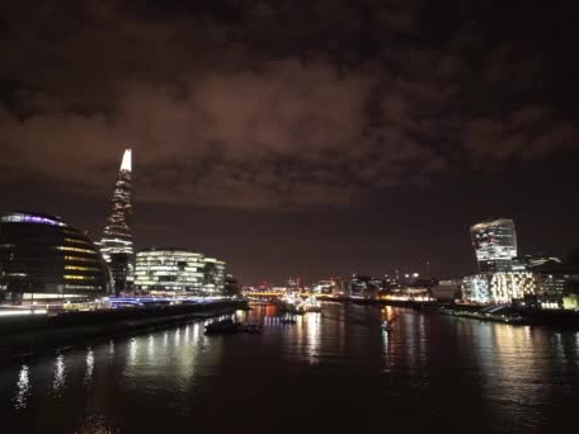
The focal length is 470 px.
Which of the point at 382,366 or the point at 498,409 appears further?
the point at 382,366

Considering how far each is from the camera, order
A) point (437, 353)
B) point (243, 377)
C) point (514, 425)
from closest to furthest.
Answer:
point (514, 425)
point (243, 377)
point (437, 353)

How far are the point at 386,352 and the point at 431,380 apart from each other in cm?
2069

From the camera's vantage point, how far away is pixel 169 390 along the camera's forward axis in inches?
1501

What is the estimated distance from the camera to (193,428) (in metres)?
27.9

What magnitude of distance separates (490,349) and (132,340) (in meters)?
56.2

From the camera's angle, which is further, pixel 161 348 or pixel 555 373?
pixel 161 348

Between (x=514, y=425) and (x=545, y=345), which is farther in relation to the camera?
(x=545, y=345)

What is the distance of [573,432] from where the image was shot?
29.2 metres

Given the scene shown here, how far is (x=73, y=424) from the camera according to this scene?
2834 centimetres

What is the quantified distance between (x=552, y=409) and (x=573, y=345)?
48.0 metres

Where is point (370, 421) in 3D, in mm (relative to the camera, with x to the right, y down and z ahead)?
(5176, 13267, 30627)

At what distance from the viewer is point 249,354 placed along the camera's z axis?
61.7 metres

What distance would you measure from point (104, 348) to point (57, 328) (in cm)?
1155

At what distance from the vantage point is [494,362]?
186 feet

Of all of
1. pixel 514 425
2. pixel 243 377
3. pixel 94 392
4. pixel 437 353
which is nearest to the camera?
pixel 514 425

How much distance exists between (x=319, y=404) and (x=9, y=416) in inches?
826

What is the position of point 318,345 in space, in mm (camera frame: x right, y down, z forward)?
(4345, 19962, 72896)

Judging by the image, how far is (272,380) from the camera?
44.1 m

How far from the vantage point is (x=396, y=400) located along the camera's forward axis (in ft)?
119

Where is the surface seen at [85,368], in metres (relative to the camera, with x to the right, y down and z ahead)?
(-21.37, 15.92, 48.26)

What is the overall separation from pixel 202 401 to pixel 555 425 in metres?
23.4

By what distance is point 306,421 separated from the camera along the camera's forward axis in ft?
101
